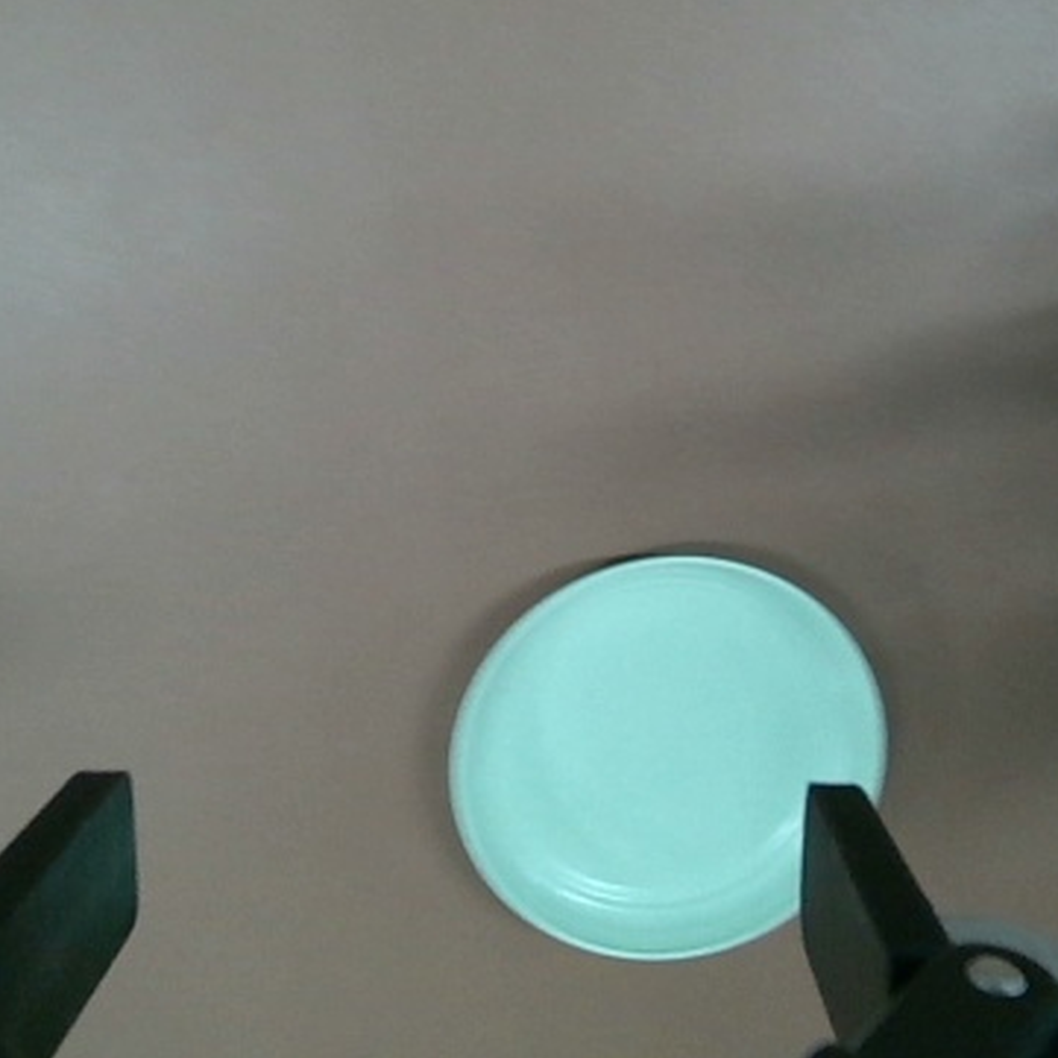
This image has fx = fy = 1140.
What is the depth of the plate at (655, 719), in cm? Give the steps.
Real size ≈ 20.2 cm
Edges: (539, 925), (787, 580)
Size in pixels = √((787 − 539)² + (925 − 580)²) = 425 px
Depth = focal length × real size ÷ size in pixels = 1140 × 20.2 ÷ 425 = 54.2 cm
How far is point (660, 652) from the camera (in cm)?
53.1
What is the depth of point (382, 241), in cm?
49.3
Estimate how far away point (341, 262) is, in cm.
49.3
